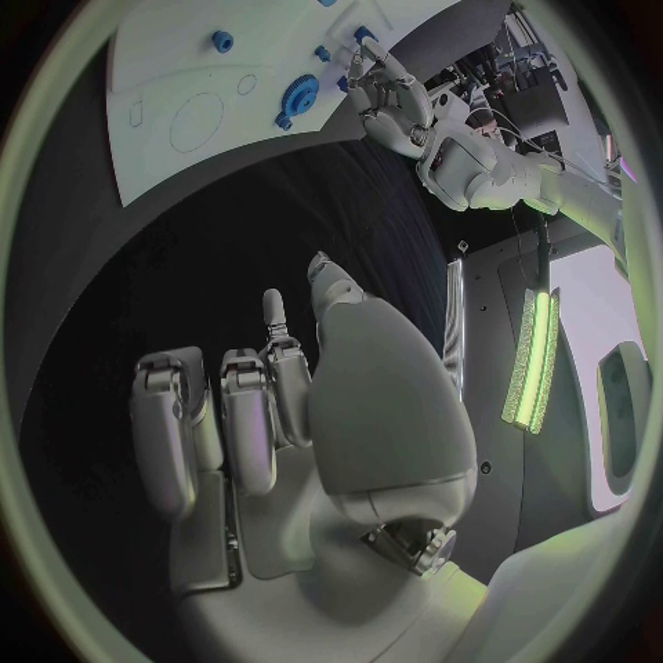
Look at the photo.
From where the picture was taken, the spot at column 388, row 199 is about 1.4 metres away.
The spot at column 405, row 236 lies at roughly 1.5 metres from the camera.
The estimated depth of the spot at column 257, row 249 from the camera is 0.6 metres.
